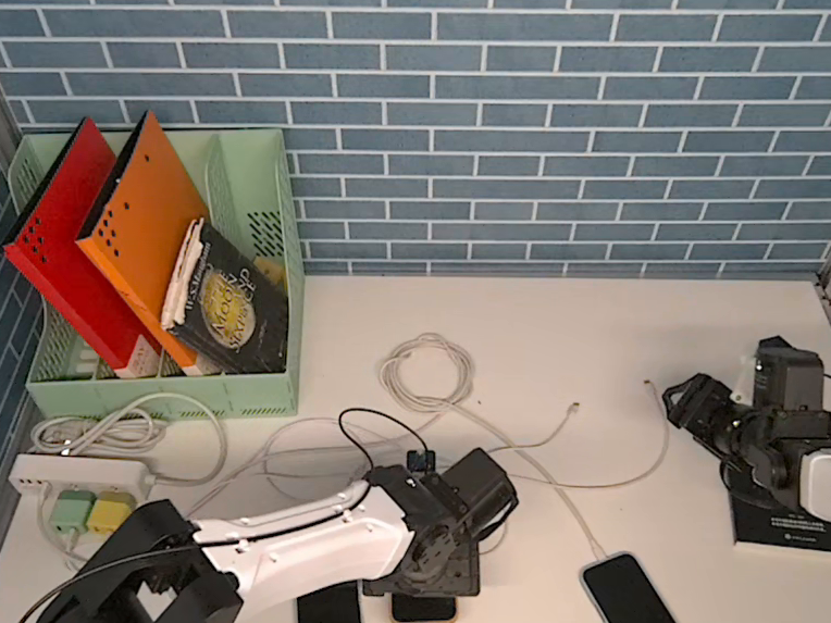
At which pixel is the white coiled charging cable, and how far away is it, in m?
(423, 372), 1.118 m
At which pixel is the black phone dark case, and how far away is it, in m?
(624, 597), 0.907 m
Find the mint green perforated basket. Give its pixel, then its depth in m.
(239, 182), 1.074 m
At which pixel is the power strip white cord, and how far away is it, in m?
(124, 425), 1.004 m
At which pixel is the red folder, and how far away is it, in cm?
(46, 241), 87.6 cm
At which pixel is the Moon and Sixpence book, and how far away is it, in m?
(226, 313), 0.996 m
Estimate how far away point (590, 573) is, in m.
0.928
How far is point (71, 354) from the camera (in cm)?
112.3
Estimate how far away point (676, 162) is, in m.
1.107
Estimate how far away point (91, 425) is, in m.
1.001
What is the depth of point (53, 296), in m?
0.909
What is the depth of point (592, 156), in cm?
110.0
